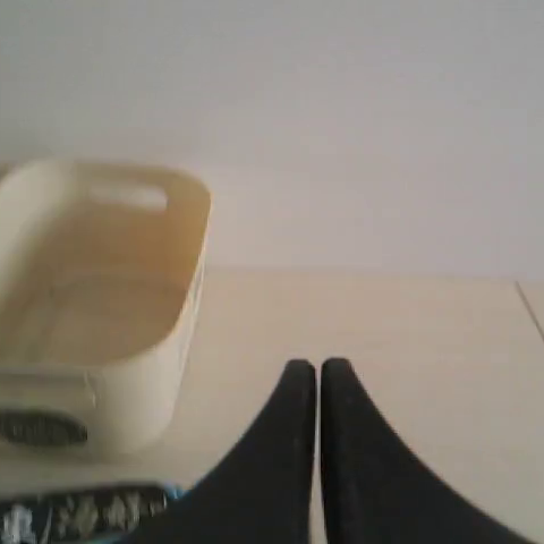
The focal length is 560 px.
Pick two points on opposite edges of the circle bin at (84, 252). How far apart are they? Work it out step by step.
Physical size ≈ 25.5 cm
Opposite edges: (64, 450), (93, 163)
Size in the image = √((93 − 64)² + (450 − 163)²) = 288 px
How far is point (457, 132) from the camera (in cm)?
52.8
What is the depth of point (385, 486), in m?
0.071
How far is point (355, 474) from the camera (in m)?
0.074
